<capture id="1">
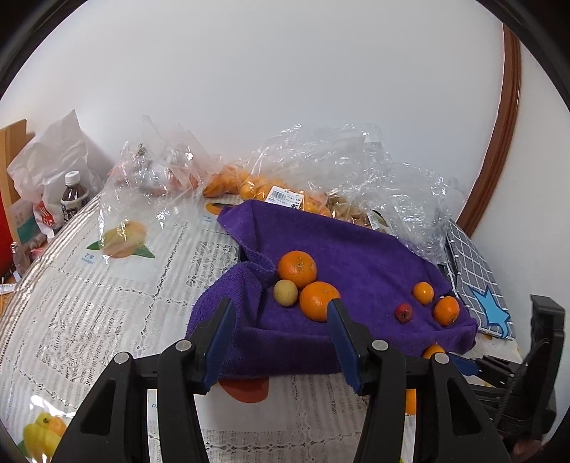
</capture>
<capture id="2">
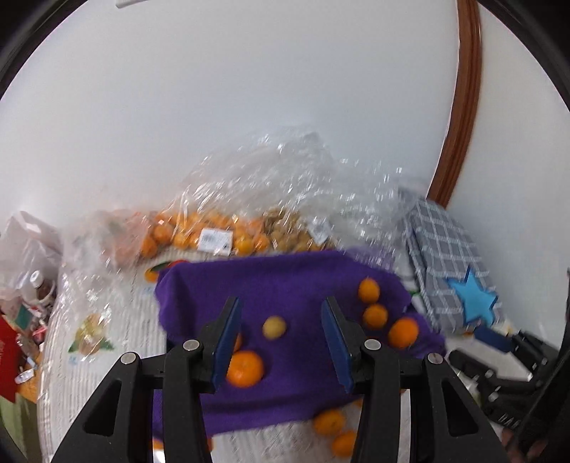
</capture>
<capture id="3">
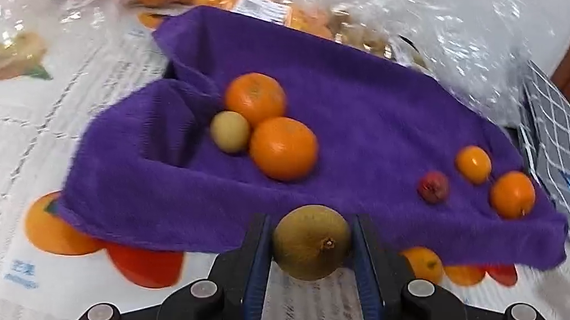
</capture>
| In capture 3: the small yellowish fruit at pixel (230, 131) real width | 2.5 centimetres |
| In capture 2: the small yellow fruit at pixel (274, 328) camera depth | 24.3 centimetres |
